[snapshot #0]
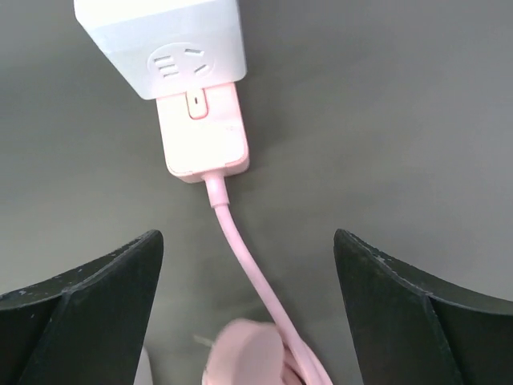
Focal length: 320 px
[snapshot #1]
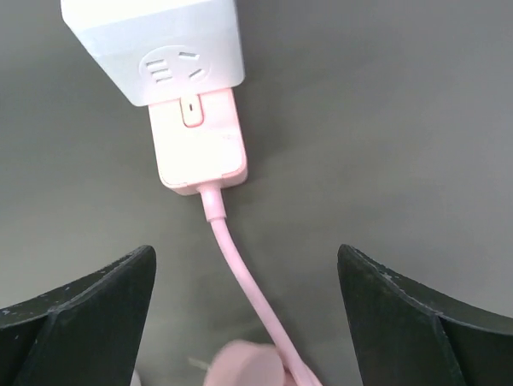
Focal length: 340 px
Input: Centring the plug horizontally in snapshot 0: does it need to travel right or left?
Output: right
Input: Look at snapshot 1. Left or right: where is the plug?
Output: left
